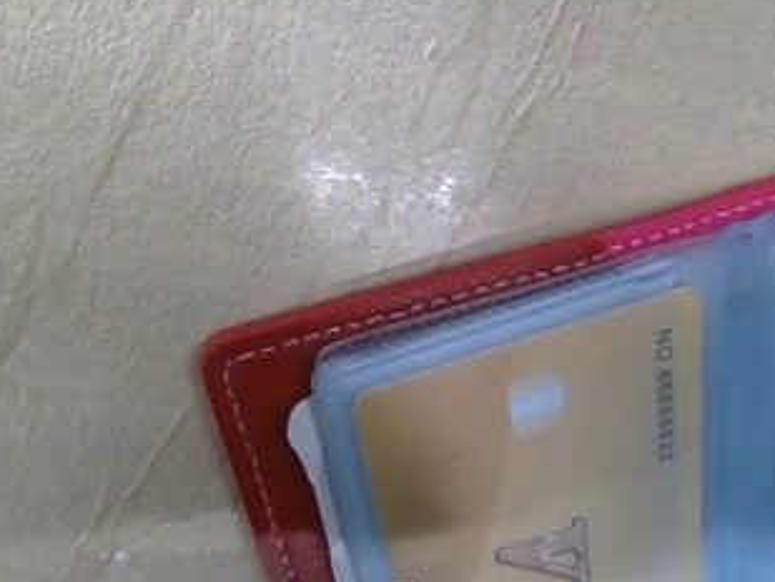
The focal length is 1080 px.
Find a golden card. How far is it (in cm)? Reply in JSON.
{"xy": [530, 445], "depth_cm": 16.2}
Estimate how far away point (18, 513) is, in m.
0.145
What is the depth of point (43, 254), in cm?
12.8
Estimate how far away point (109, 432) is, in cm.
14.4
